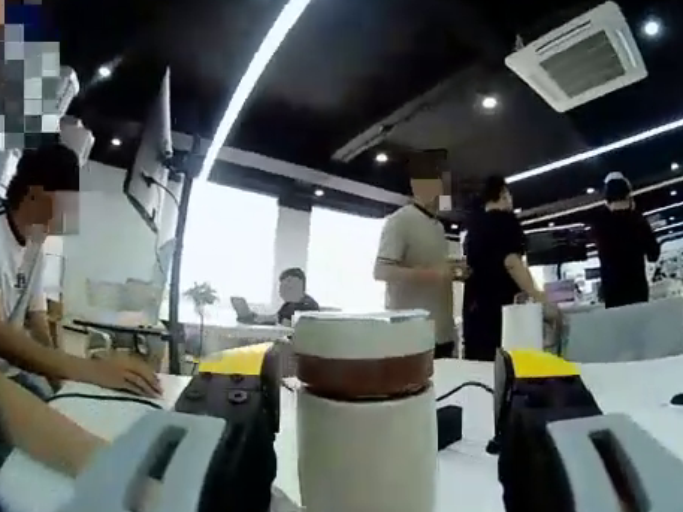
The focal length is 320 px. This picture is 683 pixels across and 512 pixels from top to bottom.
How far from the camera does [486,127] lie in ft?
9.88

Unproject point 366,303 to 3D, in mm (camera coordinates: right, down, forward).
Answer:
(409, 797, 5209)

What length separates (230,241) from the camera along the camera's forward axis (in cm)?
430.9

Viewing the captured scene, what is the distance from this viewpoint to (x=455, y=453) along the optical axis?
36.2 cm

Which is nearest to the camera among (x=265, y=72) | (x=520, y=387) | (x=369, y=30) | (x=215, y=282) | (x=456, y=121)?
(x=520, y=387)

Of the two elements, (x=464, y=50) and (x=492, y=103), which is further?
(x=492, y=103)

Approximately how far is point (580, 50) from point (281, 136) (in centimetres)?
325.3

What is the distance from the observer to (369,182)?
471.3 centimetres

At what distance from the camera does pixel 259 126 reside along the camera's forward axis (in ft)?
11.03

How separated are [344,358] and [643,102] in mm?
3935

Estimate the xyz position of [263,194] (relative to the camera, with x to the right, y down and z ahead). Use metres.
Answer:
(-1.199, -0.904, 4.669)

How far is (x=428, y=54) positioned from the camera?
213.0cm

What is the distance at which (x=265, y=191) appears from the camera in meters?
4.65

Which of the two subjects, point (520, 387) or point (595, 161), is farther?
point (595, 161)

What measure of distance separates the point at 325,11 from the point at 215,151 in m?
1.94

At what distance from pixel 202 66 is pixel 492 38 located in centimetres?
253.4

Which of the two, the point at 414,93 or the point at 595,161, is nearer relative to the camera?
the point at 414,93

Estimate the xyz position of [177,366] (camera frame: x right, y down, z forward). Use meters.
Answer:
(-0.494, 0.342, 0.812)

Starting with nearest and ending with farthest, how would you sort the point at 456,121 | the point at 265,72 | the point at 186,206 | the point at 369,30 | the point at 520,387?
the point at 520,387 < the point at 186,206 < the point at 369,30 < the point at 265,72 < the point at 456,121

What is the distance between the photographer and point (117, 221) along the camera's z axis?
3092 millimetres

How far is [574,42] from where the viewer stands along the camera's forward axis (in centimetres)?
131.8

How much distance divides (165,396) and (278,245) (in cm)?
423.9

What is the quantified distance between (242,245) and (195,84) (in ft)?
7.80
